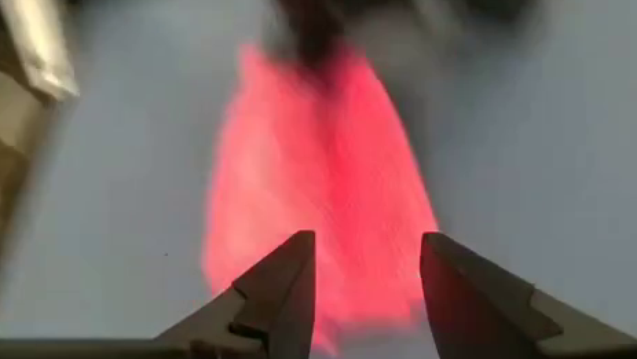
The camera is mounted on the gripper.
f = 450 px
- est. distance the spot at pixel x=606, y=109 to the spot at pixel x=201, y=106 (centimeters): 20.1
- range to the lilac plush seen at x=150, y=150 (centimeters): not in frame
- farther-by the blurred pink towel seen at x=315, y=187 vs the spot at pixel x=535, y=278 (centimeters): 4.9
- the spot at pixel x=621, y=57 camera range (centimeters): 18.9
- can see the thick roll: no
